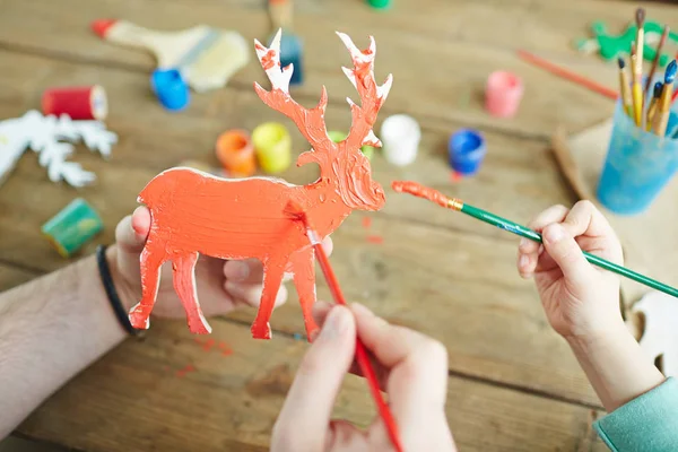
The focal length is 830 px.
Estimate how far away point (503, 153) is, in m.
0.723
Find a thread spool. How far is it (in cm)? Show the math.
Position in the image: (77, 102)
Opposite edges: (42, 101), (107, 104)
Apparent span = √((107 − 42)² + (104 − 101)²) = 65 px
Real span ≈ 5.9 cm
Distance = focal length × real span ÷ apparent span = 830 × 5.9 ÷ 65 = 75.3 cm
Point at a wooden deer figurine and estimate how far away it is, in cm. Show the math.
Position in the image: (263, 201)
Opposite edges: (135, 326), (390, 79)
Apparent span = √((390 − 135)² + (326 − 79)²) = 355 px
Real span ≈ 22.0 cm
Distance = focal length × real span ÷ apparent span = 830 × 22.0 ÷ 355 = 51.4 cm
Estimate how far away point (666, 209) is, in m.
0.677
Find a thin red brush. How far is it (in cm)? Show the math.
Position in the image: (567, 74)
Opposite edges: (516, 52), (617, 96)
Apparent span = √((617 − 516)² + (96 − 52)²) = 110 px
Real span ≈ 10.3 cm
Distance = focal length × real span ÷ apparent span = 830 × 10.3 ÷ 110 = 77.7 cm
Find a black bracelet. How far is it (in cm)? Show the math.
Position in the image: (113, 292)
Opposite edges: (96, 249), (131, 335)
Apparent span = √((131 − 96)² + (335 − 249)²) = 93 px
Real span ≈ 6.7 cm
Distance = focal length × real span ÷ apparent span = 830 × 6.7 ÷ 93 = 59.8 cm
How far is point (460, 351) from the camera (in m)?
0.607
